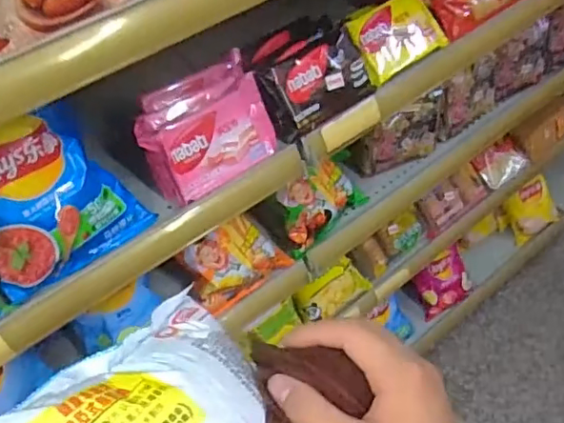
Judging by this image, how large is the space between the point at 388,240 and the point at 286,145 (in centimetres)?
54.2

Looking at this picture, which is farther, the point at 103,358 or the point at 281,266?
the point at 281,266

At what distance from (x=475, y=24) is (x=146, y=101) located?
45.8 cm

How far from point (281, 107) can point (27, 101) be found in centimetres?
31.0

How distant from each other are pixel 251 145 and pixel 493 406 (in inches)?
45.04

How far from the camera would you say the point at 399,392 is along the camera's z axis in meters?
0.29

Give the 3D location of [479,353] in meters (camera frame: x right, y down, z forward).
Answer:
(0.541, 0.390, 1.526)

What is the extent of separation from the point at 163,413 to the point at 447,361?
4.574ft

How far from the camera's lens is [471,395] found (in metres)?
1.44

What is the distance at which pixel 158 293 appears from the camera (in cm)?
84.3

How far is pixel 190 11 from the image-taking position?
0.45 metres

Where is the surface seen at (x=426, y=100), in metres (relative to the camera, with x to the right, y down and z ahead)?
(0.227, -0.175, 0.878)

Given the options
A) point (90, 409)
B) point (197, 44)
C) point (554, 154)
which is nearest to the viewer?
point (90, 409)

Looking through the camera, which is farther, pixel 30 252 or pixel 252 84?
pixel 252 84

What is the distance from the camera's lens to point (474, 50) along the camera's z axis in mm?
780

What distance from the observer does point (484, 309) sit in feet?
5.11

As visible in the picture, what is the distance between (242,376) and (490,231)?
1.33 meters

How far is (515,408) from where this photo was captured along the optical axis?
142.0cm

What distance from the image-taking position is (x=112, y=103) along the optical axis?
0.74 m

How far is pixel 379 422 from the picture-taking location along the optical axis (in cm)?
28.6

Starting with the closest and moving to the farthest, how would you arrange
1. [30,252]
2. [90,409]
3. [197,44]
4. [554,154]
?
[90,409]
[30,252]
[197,44]
[554,154]

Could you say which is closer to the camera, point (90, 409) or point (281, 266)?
point (90, 409)

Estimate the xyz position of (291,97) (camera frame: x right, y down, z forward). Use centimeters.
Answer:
(1.0, -13.1, 64.1)
